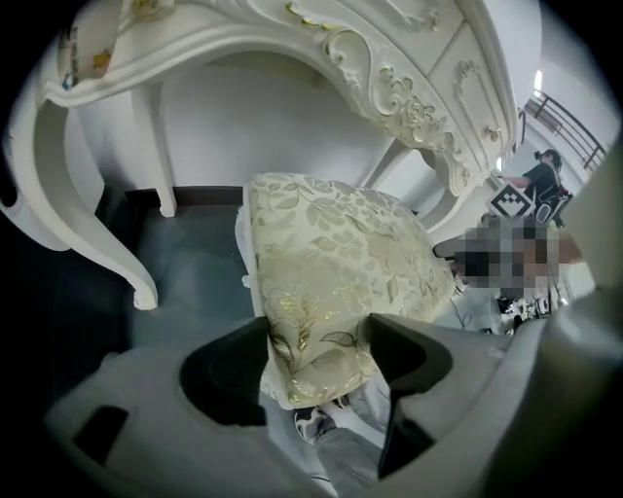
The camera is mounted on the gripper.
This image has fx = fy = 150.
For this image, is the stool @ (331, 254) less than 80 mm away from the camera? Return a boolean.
False
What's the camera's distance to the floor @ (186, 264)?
Roughly 417 mm.
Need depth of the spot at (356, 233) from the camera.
Approximately 119 mm.
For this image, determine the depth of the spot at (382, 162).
About 611 mm.
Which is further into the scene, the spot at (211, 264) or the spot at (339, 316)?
The spot at (211, 264).
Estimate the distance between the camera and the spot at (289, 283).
The camera is 89 mm from the spot at (289, 283).
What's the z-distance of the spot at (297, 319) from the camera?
The camera is 79 mm from the spot at (297, 319).
